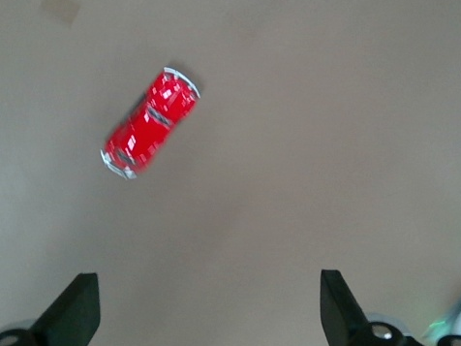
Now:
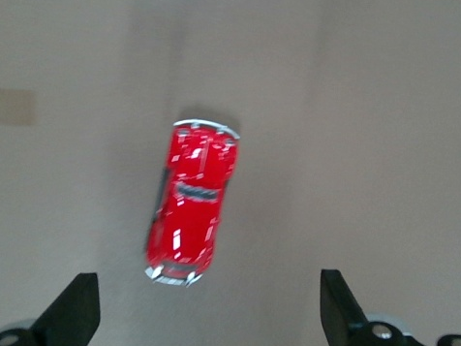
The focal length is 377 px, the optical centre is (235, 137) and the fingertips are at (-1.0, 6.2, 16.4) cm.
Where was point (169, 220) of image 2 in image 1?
[133, 127]
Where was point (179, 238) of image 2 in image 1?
[135, 142]
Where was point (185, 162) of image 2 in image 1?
[159, 95]
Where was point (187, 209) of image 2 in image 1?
[148, 124]
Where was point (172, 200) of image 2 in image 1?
[142, 113]
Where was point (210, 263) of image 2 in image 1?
[144, 170]
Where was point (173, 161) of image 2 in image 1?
[153, 92]
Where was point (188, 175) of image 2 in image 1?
[157, 105]
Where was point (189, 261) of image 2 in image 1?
[135, 160]
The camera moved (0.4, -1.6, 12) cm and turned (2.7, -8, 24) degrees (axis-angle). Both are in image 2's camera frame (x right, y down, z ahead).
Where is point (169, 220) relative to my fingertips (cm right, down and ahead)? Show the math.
Same point in image 1: (133, 127)
Lens distortion: small
Corrected for the turn = (133, 127) rotated by (-2.7, 8, -24) degrees = (194, 175)
Parallax in y = 175 - 220 = -45 px
Pixels from centre = 175 - 137 = 38 px
Depth = (focal length * move down - pixels from centre * move ahead) / parallax = (377 * (-1.6) - 38 * 12) / (-45) = (-603.2 - 456) / (-45) = -1059.2 / (-45) = 23.5 cm
Right of the camera = (x - centre x) * depth / focal length = (169 - 235) * 23.5 / 377 = -4.1 cm
Down from the camera = (y - centre y) * depth / focal length = (220 - 137) * 23.5 / 377 = 5.2 cm
Offset = (right, down, depth) - fingertips = (-4.1, 5.2, 23.5) - (-1.0, 6.2, 16.4) = (-3.1, -1.0, 7.1) cm
Between the fingers? no
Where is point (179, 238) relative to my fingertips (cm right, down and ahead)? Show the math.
Same point in image 1: (135, 142)
Lens distortion: small
Corrected for the turn = (135, 142) rotated by (-2.7, 8, -24) degrees = (202, 188)
Parallax in y = 188 - 238 = -50 px
Pixels from centre = 188 - 137 = 51 px
Depth = (focal length * move down - pixels from centre * move ahead) / parallax = (377 * (-1.6) - 51 * 12) / (-50) = (-603.2 - 612) / (-50) = -1215.2 / (-50) = 24.3 cm
Right of the camera = (x - centre x) * depth / focal length = (179 - 235) * 24.3 / 377 = -3.6 cm
Down from the camera = (y - centre y) * depth / focal length = (238 - 137) * 24.3 / 377 = 6.5 cm
Offset = (right, down, depth) - fingertips = (-3.6, 6.5, 24.3) - (-1.0, 6.2, 16.4) = (-2.6, 0.3, 7.9) cm
Between the fingers? no
